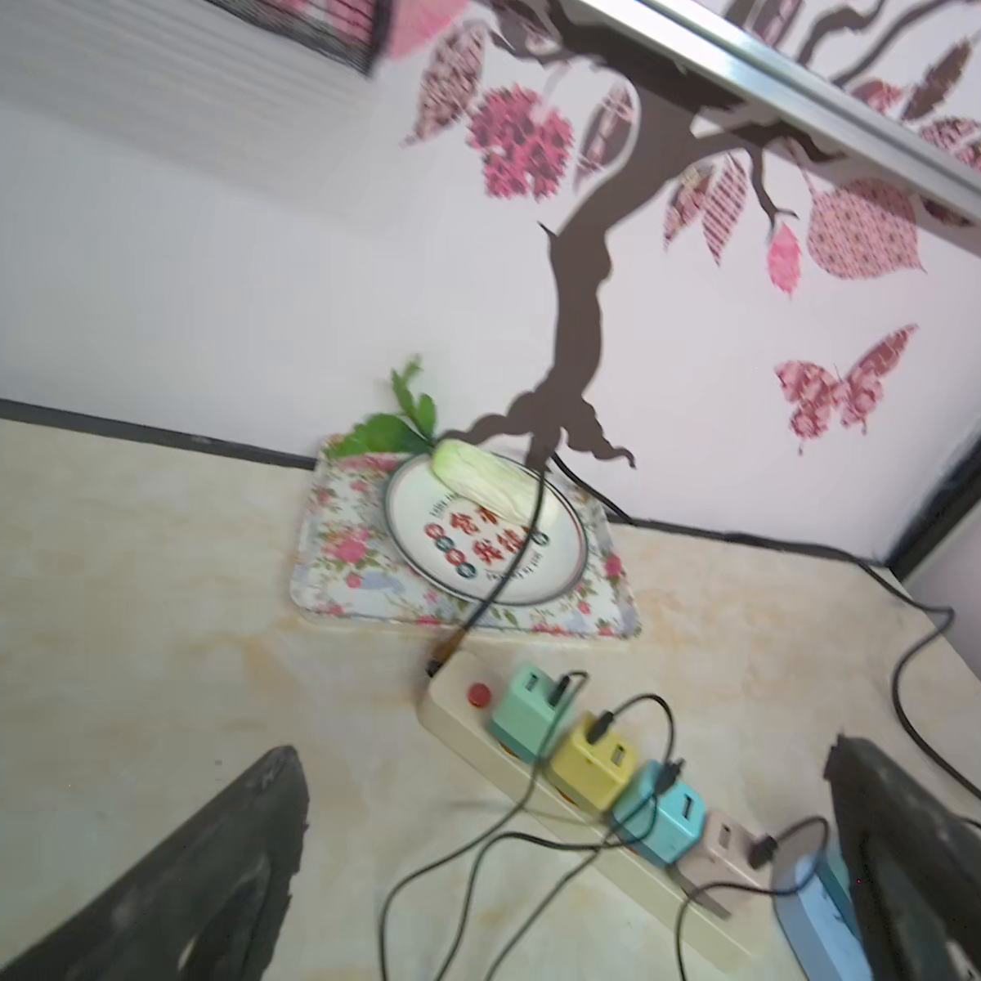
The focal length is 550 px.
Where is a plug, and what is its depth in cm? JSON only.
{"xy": [678, 822], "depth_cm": 30.2}
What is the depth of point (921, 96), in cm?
49.0
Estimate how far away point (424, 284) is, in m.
0.49
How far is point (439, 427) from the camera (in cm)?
57.5
